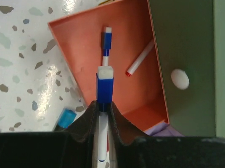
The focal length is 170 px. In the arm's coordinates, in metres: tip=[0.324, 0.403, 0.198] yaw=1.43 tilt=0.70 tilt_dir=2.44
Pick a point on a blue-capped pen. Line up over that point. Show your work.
Blue-capped pen: pixel (107, 45)
Going straight down, the gripper lands at: (103, 104)
Gap right in the picture ≈ 0.046 m
Gap up in the picture ≈ 0.047 m
Picture right, in the arm's axes = (cos(yaw), sin(yaw)) = (cos(1.43), sin(1.43)) = (0.140, 0.990)
Picture up, in the arm's axes = (-sin(yaw), cos(yaw)) = (-0.990, 0.140)
Move = gap right × picture right + gap up × picture up = 0.046 × (0.140, 0.990) + 0.047 × (-0.990, 0.140) = (-0.040, 0.052) m
Target = tip + move = (0.324, 0.403) + (-0.040, 0.052) = (0.284, 0.455) m
Length of the move = √((-0.040)² + 0.052²) = 0.066 m
Lined up before moving (within 0.02 m)? 0.066 ≥ 0.02, so no
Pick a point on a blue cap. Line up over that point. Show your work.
Blue cap: pixel (104, 86)
Going straight down, the gripper lands at: (103, 104)
Gap right in the picture ≈ -0.003 m
Gap up in the picture ≈ 0.022 m
Picture right, in the arm's axes = (cos(yaw), sin(yaw)) = (cos(1.43), sin(1.43)) = (0.140, 0.990)
Picture up, in the arm's axes = (-sin(yaw), cos(yaw)) = (-0.990, 0.140)
Move = gap right × picture right + gap up × picture up = -0.003 × (0.140, 0.990) + 0.022 × (-0.990, 0.140) = (-0.022, 0.000) m
Target = tip + move = (0.324, 0.403) + (-0.022, 0.000) = (0.302, 0.403) m
Length of the move = √((-0.022)² + 0.000²) = 0.022 m
Lined up before moving (within 0.02 m)? 0.022 ≥ 0.02, so no
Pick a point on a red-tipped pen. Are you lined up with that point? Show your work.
Red-tipped pen: pixel (137, 63)
Going straight down, the gripper lands at: (103, 104)
Gap right in the picture ≈ 0.098 m
Gap up in the picture ≈ 0.016 m
Picture right, in the arm's axes = (cos(yaw), sin(yaw)) = (cos(1.43), sin(1.43)) = (0.140, 0.990)
Picture up, in the arm's axes = (-sin(yaw), cos(yaw)) = (-0.990, 0.140)
Move = gap right × picture right + gap up × picture up = 0.098 × (0.140, 0.990) + 0.016 × (-0.990, 0.140) = (-0.002, 0.099) m
Target = tip + move = (0.324, 0.403) + (-0.002, 0.099) = (0.322, 0.502) m
Length of the move = √((-0.002)² + 0.099²) = 0.099 m
Lined up (within 0.02 m)? 0.099 ≥ 0.02, so no
